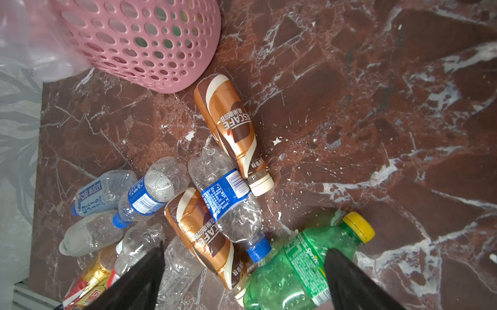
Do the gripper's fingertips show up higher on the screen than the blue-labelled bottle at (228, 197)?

No.

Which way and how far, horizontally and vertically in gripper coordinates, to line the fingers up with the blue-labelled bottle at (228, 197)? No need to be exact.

Left 2cm; down 6cm.

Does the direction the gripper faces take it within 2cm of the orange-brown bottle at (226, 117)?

No.

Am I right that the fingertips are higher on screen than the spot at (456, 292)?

Yes.

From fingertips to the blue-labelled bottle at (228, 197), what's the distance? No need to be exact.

14cm.

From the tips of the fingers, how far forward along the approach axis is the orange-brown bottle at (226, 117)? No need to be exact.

16cm.

